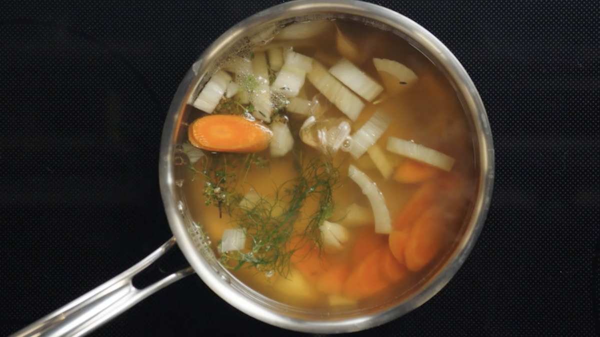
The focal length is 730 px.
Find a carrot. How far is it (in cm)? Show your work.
Pixel: (228, 134)
Edges: (188, 131), (271, 137)
Apparent size = √((271 - 188)² + (137 - 131)²) = 83 px
True size ≈ 5.0 cm
Depth = focal length × true size / apparent size = 730 × 5.0 / 83 = 44.0 cm
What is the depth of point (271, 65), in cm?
44.4
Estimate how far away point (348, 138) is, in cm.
44.6
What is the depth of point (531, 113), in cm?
48.1
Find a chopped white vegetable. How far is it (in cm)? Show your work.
Pixel: (261, 88)
Edges: (259, 51), (263, 120)
Apparent size = √((263 - 259)² + (120 - 51)²) = 69 px
True size ≈ 4.2 cm
Depth = focal length × true size / apparent size = 730 × 4.2 / 69 = 44.4 cm
